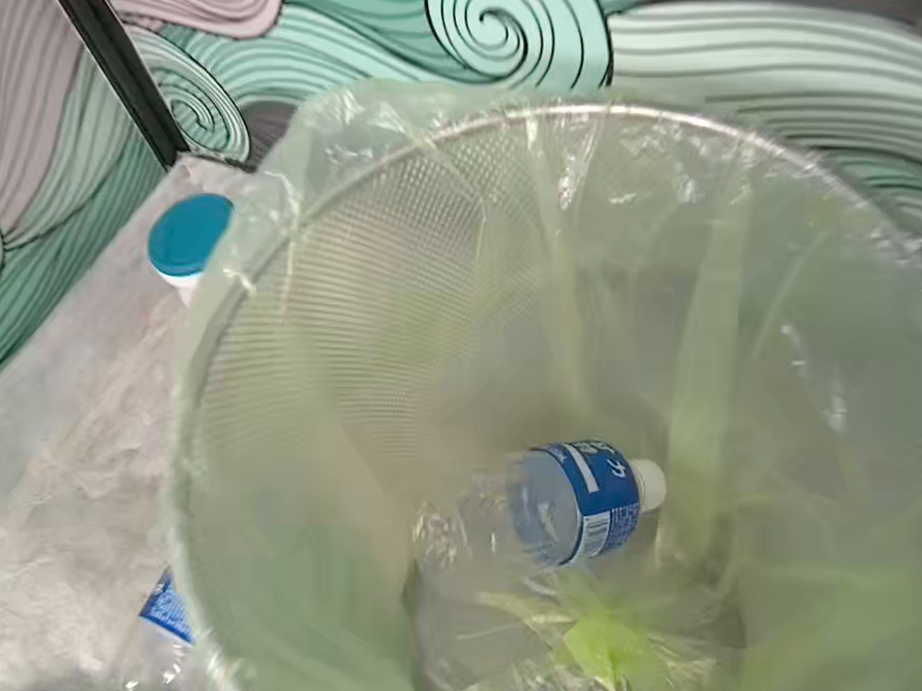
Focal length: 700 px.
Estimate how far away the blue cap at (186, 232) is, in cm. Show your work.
Actual span ≈ 8.0 cm
Opposite edges: (163, 274), (208, 194)
Span in the image = √((208 − 163)² + (274 − 194)²) = 92 px
Distance = focal length × actual span ÷ span in the image = 700 × 8.0 ÷ 92 = 60.9 cm
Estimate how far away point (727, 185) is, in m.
0.280
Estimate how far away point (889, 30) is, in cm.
36.9
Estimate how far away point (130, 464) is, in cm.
60.4
